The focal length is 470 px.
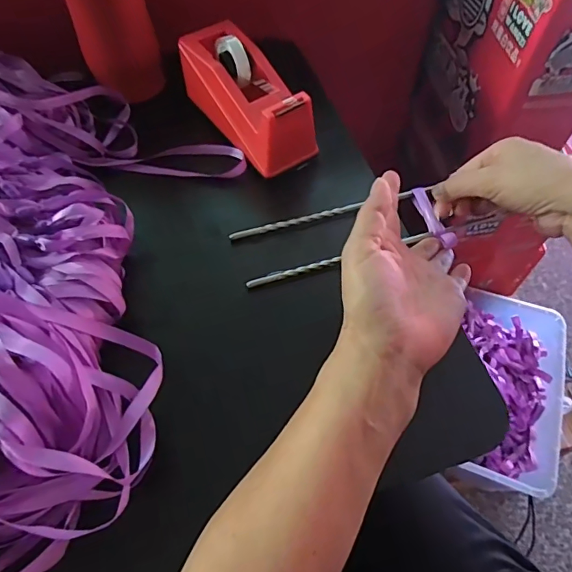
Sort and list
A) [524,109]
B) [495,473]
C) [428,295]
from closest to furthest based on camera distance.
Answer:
[428,295], [524,109], [495,473]

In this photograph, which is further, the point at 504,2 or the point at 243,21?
the point at 243,21

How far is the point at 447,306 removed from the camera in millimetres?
295

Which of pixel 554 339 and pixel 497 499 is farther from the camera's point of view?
pixel 497 499

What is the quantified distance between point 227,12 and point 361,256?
392 millimetres

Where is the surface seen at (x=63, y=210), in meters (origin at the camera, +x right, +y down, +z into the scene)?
(-0.171, -0.058, 0.360)

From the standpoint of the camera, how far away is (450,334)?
0.950 ft

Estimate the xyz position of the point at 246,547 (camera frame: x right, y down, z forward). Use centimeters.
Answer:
(-1.9, 12.8, 22.9)

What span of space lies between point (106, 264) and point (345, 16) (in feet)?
1.272

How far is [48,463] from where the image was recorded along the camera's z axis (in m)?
0.254

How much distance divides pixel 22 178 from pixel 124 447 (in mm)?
237

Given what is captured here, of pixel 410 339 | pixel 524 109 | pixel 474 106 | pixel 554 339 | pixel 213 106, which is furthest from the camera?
pixel 554 339

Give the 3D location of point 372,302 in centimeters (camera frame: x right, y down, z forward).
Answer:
(5.0, 1.0, 27.2)

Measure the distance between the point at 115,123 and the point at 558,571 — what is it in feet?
3.697

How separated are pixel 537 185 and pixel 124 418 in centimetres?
31.3

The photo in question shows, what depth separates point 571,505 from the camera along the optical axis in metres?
0.994

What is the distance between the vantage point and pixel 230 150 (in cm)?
44.6

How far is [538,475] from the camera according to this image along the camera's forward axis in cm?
64.7

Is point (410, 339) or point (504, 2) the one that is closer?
point (410, 339)

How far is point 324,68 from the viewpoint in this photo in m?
0.549

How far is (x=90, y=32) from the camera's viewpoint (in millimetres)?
436

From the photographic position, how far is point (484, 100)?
541 mm

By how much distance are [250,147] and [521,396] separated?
1.883 ft
